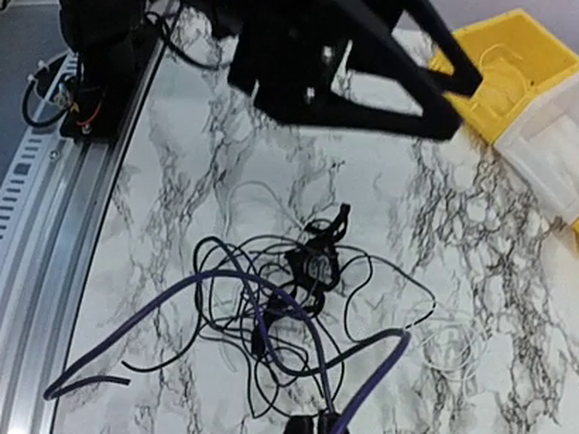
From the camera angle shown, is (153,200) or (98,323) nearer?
(98,323)

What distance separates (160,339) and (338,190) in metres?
0.220

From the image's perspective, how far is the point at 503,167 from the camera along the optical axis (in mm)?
505

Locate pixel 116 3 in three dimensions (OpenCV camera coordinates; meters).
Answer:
(-0.171, -0.205, 0.424)

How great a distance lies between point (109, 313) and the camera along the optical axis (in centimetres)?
39.4

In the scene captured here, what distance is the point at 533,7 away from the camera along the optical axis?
0.637 metres

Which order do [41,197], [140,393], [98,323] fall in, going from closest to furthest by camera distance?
[140,393], [98,323], [41,197]

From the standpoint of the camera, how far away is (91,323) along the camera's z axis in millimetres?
388

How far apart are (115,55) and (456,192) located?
15.46 inches

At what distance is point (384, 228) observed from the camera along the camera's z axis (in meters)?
0.455

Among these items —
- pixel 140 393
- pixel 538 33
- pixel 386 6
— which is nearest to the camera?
pixel 386 6

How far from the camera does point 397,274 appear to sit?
43.1 centimetres

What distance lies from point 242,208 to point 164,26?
0.295 m

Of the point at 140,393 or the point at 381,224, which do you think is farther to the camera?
the point at 381,224

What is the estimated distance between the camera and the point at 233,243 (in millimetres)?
438

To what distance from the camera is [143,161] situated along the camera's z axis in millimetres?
479

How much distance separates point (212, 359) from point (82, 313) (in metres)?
0.121

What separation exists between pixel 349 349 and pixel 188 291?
144mm

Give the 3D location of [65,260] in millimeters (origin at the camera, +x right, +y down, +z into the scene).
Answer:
(-207, 42, 418)

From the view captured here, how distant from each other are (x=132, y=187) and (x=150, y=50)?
20.5cm

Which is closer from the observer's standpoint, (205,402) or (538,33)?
(205,402)

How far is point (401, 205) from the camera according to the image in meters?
0.470

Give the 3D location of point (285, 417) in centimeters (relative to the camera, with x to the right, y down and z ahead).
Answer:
(-0.4, 15.7, 36.0)
